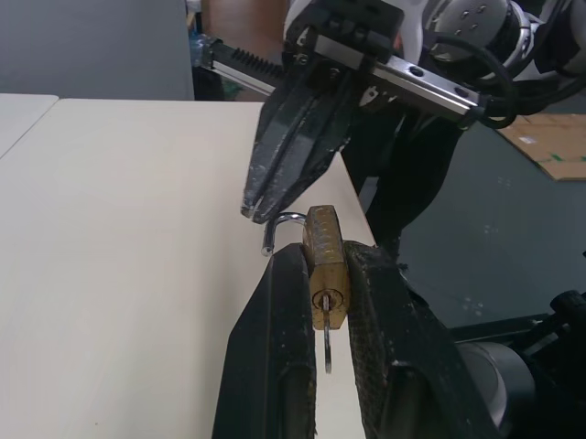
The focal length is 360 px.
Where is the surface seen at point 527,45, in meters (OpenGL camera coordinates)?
(0.158, 0.118, -0.239)

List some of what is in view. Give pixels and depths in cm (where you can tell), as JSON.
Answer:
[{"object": "key", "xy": [327, 352]}, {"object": "brass padlock", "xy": [325, 266], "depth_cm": 8.5}]

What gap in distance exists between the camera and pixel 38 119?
1.545ft

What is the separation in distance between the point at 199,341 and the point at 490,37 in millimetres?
271

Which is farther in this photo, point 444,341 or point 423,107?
point 423,107

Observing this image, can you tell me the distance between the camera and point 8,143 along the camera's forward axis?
41.9cm

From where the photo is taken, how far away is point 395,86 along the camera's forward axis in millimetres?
141

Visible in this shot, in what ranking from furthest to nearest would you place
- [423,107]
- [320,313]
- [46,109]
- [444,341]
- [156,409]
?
[46,109], [156,409], [423,107], [320,313], [444,341]

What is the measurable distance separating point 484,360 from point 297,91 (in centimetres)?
33.4

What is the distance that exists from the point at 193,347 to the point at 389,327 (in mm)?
196

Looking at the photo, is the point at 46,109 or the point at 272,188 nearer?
the point at 272,188

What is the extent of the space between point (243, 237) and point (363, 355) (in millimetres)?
254

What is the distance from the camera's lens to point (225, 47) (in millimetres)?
161

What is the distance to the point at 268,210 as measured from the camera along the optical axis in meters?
0.122

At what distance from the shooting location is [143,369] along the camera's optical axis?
217 millimetres

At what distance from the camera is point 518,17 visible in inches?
9.02

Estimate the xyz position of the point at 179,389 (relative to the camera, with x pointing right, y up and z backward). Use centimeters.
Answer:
(-6.7, -9.9, -21.0)

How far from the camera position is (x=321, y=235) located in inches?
3.66
